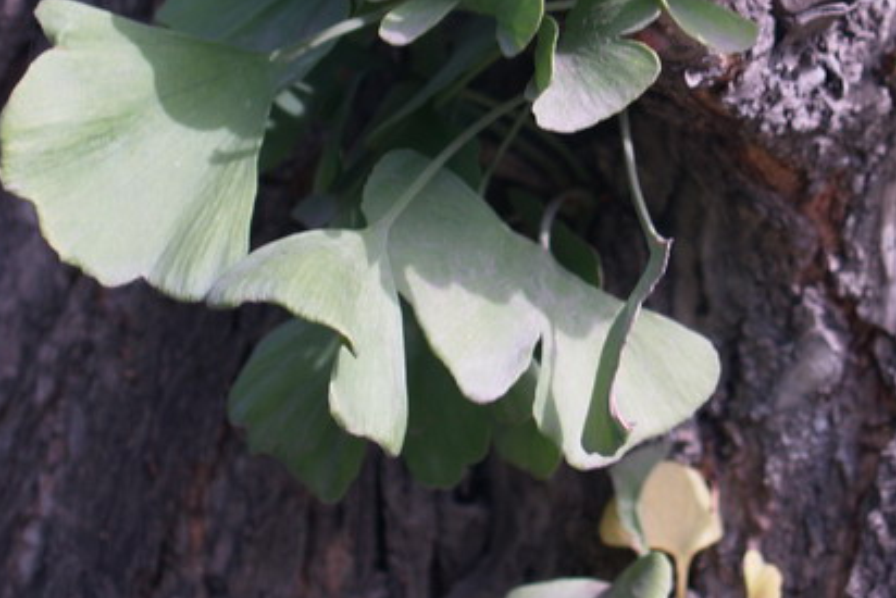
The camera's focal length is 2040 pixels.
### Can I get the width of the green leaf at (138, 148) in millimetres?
69

